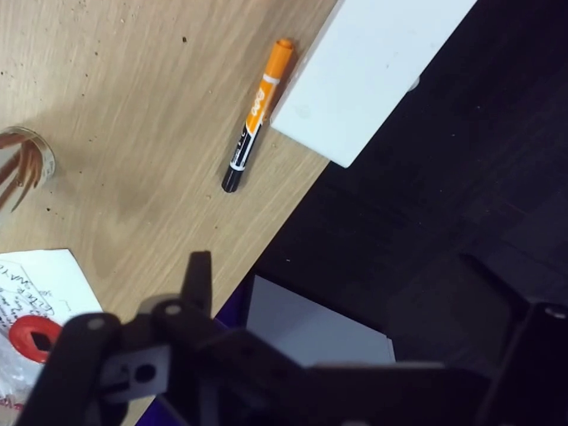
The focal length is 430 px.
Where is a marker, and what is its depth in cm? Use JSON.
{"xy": [284, 46], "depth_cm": 36.7}
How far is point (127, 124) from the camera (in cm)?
44.5
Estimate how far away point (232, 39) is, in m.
0.382
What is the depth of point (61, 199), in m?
0.514
